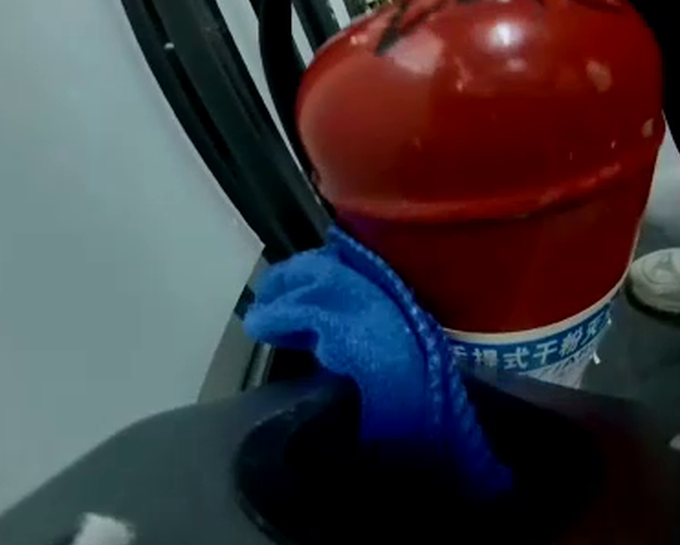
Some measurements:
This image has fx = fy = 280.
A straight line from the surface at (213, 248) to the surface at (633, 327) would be 0.538 m long.
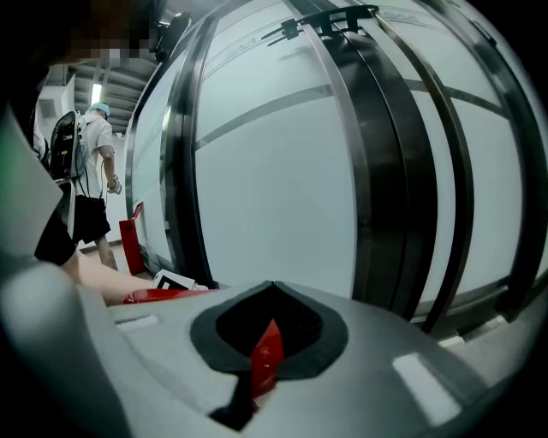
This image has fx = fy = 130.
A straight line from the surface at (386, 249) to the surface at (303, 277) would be 0.232 m long.
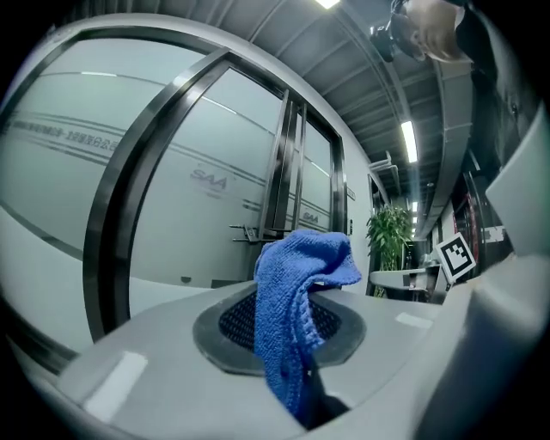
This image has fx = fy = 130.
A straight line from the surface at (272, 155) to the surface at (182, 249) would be 0.748 m long.
